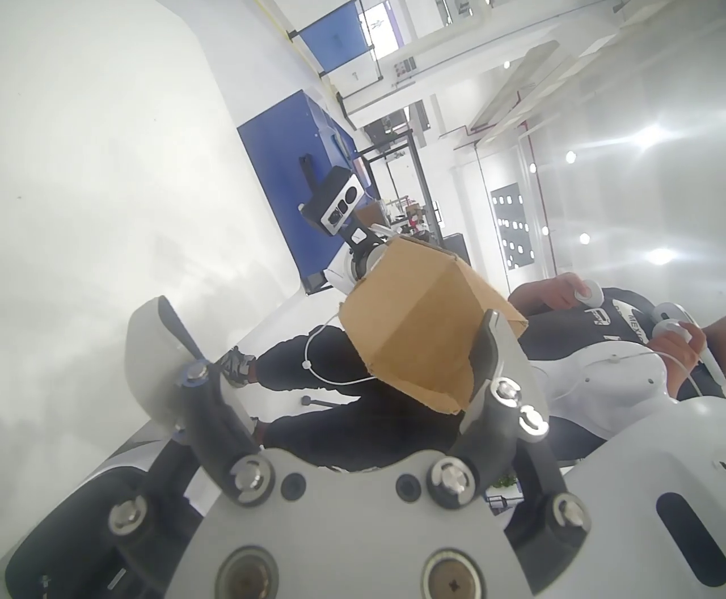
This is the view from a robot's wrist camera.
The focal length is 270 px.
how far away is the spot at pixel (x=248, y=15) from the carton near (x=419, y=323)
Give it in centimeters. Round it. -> 405cm.
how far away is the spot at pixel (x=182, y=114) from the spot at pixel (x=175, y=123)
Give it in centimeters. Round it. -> 4cm.
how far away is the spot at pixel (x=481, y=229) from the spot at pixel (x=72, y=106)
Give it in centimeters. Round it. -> 749cm.
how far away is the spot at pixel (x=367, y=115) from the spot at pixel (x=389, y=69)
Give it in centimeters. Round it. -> 89cm.
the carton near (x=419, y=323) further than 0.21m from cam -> Nope.
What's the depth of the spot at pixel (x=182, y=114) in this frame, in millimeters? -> 426mm.
